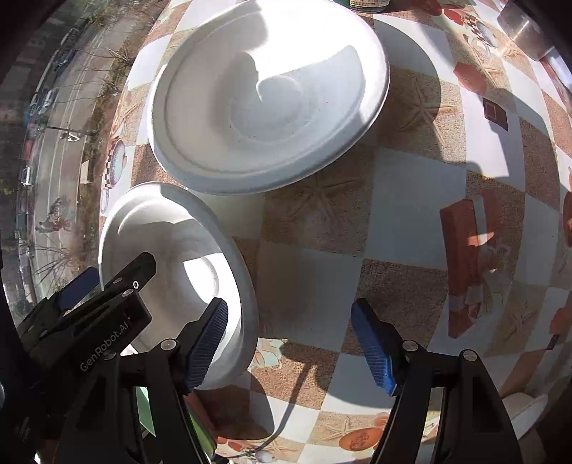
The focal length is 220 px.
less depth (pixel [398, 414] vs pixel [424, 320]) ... pixel [398, 414]
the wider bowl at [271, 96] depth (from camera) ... 12 centimetres
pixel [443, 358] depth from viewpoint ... 6 centimetres
